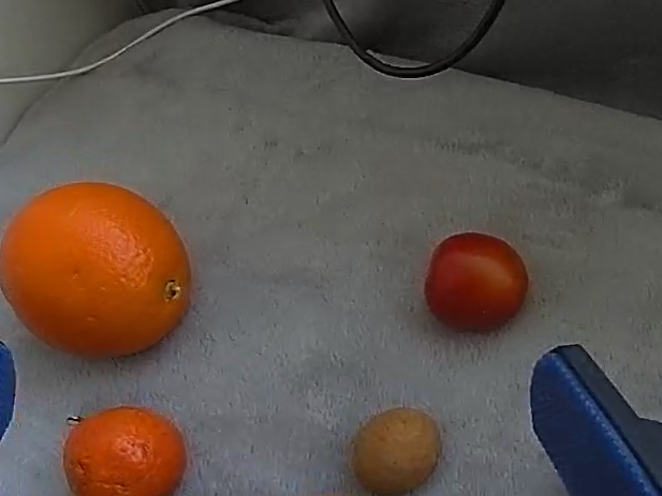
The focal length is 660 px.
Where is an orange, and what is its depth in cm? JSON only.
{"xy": [91, 266], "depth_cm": 21.1}
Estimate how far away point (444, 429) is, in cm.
18.5
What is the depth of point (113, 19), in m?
0.400
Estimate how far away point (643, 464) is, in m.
0.070
